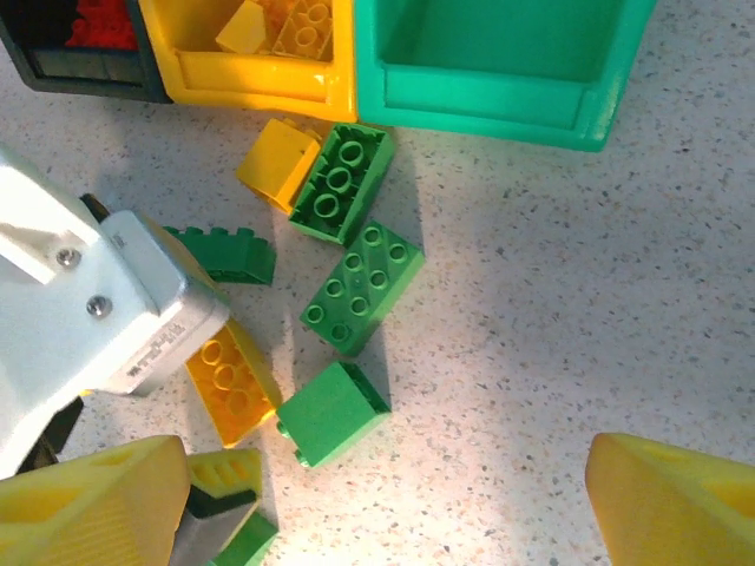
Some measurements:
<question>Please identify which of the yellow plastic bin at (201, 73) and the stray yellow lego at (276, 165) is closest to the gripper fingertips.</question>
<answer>The stray yellow lego.</answer>
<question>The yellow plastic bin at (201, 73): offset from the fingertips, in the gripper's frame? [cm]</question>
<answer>10.2 cm left, 6.6 cm up, 21.5 cm forward.</answer>
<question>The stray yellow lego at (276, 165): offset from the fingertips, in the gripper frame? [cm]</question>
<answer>5.6 cm left, 2.2 cm up, 17.8 cm forward.</answer>
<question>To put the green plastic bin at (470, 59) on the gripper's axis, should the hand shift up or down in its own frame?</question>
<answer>Up.</answer>
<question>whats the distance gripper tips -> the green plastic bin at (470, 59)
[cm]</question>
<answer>About 24.1 cm.</answer>
